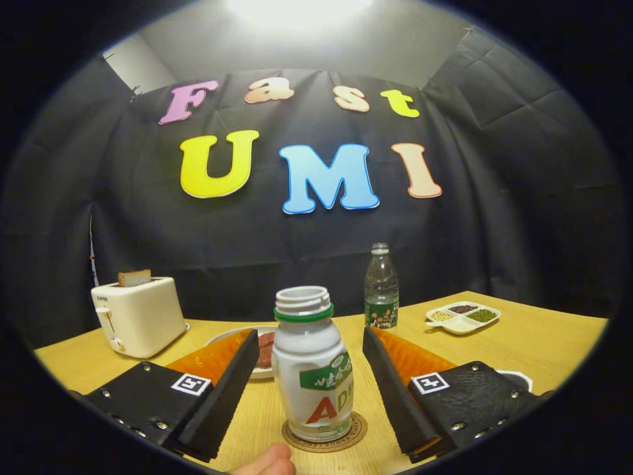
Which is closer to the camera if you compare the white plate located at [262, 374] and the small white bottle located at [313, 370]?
In the comparison between the white plate located at [262, 374] and the small white bottle located at [313, 370], the closer to the camera is the small white bottle.
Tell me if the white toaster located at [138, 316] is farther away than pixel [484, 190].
no
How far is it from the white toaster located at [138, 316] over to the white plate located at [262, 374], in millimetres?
The segment joining the white toaster located at [138, 316] and the white plate located at [262, 374] has a length of 233 millimetres.
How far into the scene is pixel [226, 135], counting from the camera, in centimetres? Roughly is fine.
The camera is separated from pixel [226, 135] by 70 centimetres.
